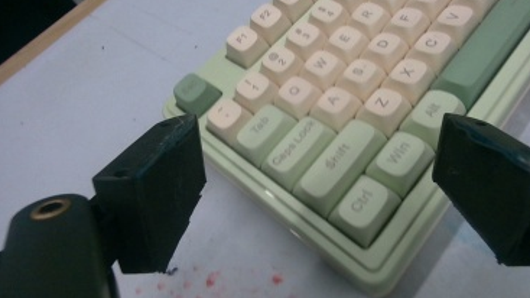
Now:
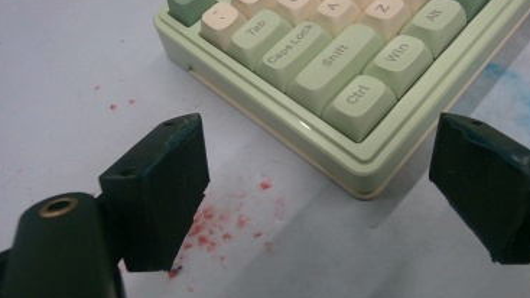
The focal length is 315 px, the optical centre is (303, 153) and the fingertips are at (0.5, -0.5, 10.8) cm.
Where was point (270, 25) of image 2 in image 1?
[273, 121]
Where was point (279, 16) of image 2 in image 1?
[281, 112]
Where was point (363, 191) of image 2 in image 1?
[373, 290]
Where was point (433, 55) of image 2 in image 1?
[435, 150]
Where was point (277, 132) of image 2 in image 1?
[286, 223]
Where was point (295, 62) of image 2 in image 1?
[299, 163]
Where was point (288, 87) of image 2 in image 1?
[293, 188]
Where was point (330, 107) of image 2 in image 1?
[336, 213]
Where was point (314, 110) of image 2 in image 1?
[319, 212]
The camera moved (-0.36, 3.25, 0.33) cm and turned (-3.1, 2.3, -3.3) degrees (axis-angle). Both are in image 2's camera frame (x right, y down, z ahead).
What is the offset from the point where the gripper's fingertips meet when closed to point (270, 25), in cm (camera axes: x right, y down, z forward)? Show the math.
Match in image 1: (273, 121)
Lens distortion: small
With the camera's turn undone = (273, 121) rotated by (3.1, -2.3, 3.3) degrees = (262, 101)
Disparity in y = 101 - 25 = 76 px
Pixels from centre = 101 - 153 = -52 px
Depth = (focal length * move down - pixels from centre * move ahead) / disparity = (315 * 3.25 - (-52) * 0.33) / 76 = (1023.75 - (-17.16)) / 76 = 1040.91 / 76 = 13.7 cm
Right of the camera = (x - centre x) * depth / focal length = (270 - 303) * 13.7 / 315 = -1.4 cm
Down from the camera = (y - centre y) * depth / focal length = (25 - 153) * 13.7 / 315 = -5.6 cm
Offset = (right, down, depth) - fingertips = (-1.4, -5.6, 13.7) - (0.5, -0.5, 10.8) = (-1.9, -5.1, 2.9) cm
Is that point where the fingertips would close? no
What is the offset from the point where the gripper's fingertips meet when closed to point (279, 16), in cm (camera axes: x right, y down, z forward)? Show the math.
Match in image 1: (281, 112)
Lens distortion: small
With the camera's turn undone = (281, 112) rotated by (3.1, -2.3, 3.3) degrees = (271, 93)
Disparity in y = 93 - 16 = 77 px
Pixels from centre = 93 - 153 = -60 px
Depth = (focal length * move down - pixels from centre * move ahead) / disparity = (315 * 3.25 - (-60) * 0.33) / 77 = (1023.75 - (-19.8)) / 77 = 1043.55 / 77 = 13.6 cm
Right of the camera = (x - centre x) * depth / focal length = (279 - 303) * 13.6 / 315 = -1.0 cm
Down from the camera = (y - centre y) * depth / focal length = (16 - 153) * 13.6 / 315 = -5.9 cm
Offset = (right, down, depth) - fingertips = (-1.0, -5.9, 13.6) - (0.5, -0.5, 10.8) = (-1.5, -5.4, 2.8) cm
Is that point where the fingertips would close? no
